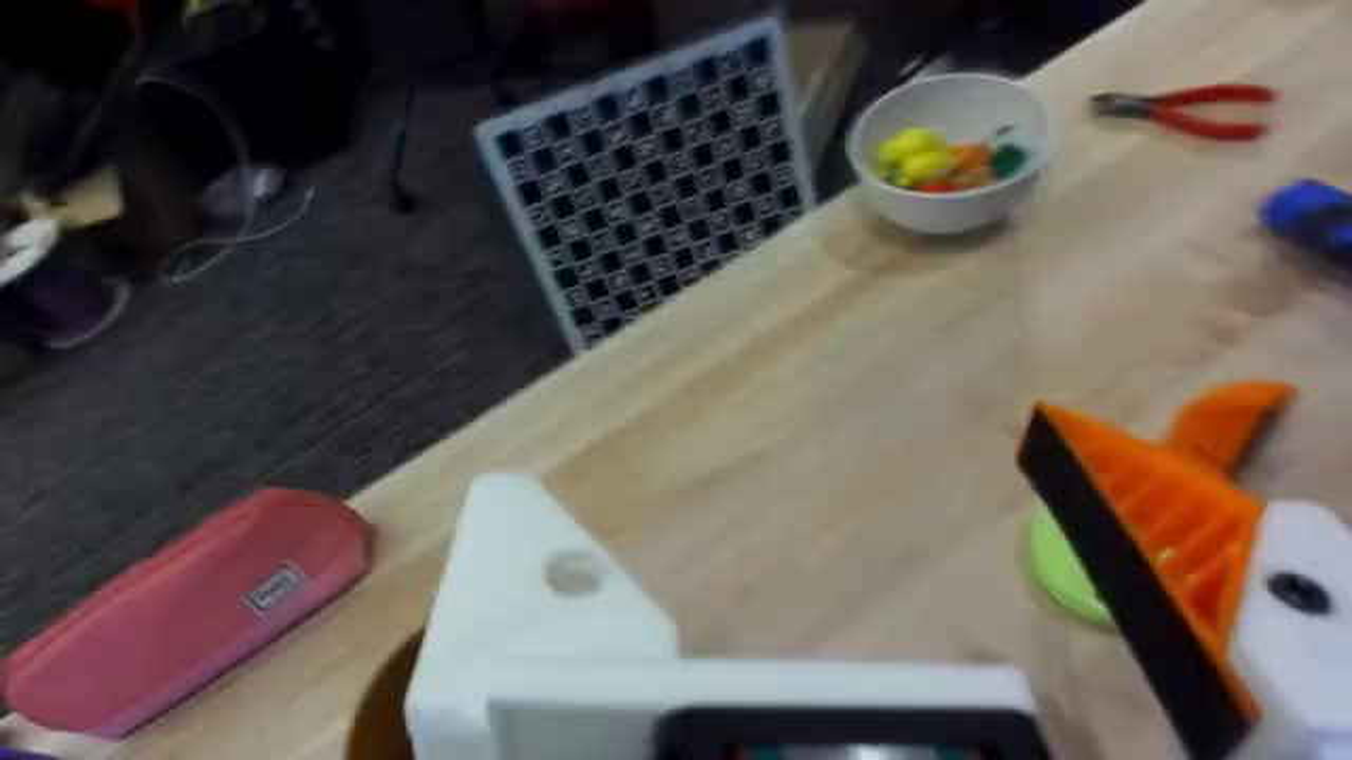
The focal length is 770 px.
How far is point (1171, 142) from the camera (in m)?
0.633
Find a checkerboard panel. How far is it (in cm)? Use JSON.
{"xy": [643, 180], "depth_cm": 164.6}
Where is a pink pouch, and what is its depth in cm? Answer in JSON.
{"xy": [180, 613], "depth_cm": 51.6}
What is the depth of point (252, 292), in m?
2.609
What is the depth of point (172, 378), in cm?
243.4
